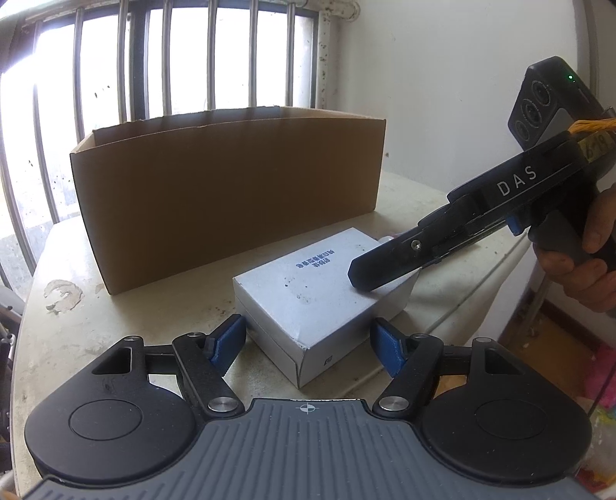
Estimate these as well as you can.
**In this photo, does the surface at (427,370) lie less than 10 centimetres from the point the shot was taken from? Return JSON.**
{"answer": true}

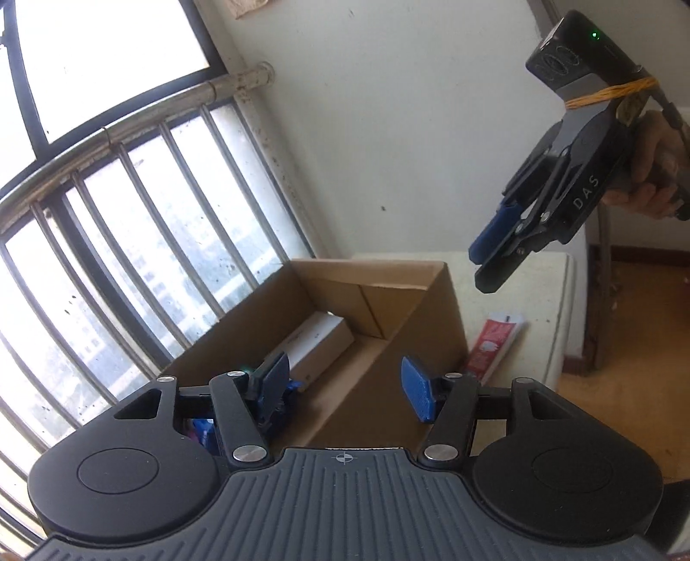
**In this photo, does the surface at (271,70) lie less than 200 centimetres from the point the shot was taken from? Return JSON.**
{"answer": true}

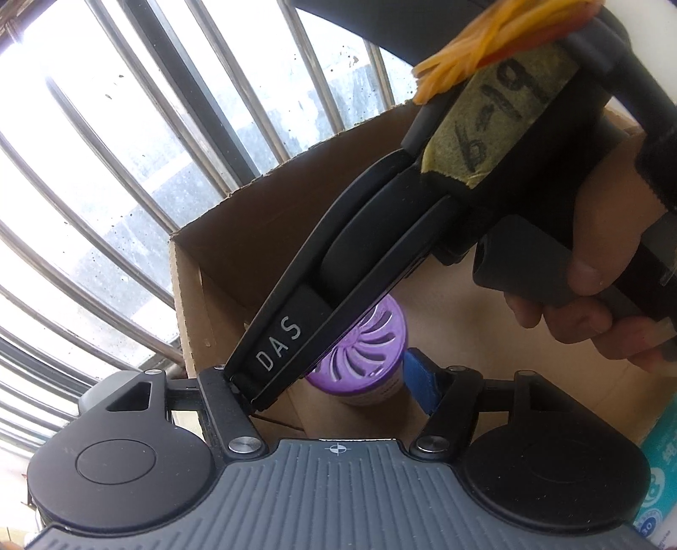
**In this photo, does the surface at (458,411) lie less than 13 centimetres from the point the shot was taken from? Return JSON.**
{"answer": true}

